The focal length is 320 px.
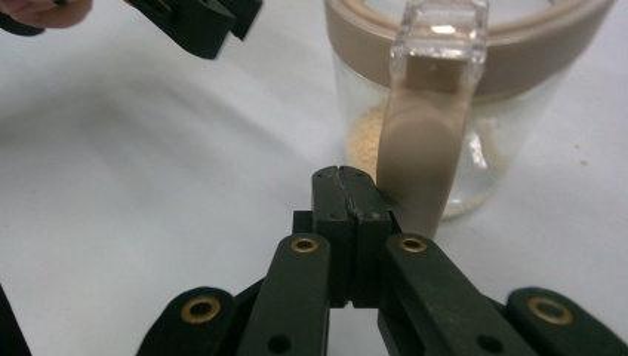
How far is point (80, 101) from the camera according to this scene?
0.829 feet

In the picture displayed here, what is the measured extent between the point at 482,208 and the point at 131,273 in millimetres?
176

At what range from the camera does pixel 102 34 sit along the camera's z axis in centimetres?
30.2

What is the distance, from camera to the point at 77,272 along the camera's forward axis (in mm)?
170

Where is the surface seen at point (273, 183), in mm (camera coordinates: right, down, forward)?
(-22, 3, 179)

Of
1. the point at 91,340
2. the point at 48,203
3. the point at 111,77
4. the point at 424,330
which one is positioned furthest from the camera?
the point at 111,77

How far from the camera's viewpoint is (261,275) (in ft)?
0.498

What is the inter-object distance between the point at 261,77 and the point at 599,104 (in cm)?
20.2

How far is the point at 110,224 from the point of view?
183mm

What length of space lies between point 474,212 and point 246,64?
187 mm

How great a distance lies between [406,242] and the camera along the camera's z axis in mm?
72

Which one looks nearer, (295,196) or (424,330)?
(424,330)

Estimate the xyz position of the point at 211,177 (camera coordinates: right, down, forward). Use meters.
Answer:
(-0.060, 0.000, 0.189)

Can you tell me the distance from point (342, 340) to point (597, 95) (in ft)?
0.607

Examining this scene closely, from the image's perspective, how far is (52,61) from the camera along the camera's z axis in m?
0.289

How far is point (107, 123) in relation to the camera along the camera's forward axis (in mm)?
233

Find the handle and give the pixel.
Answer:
(422,146)

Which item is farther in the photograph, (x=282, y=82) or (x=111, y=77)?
(x=111, y=77)
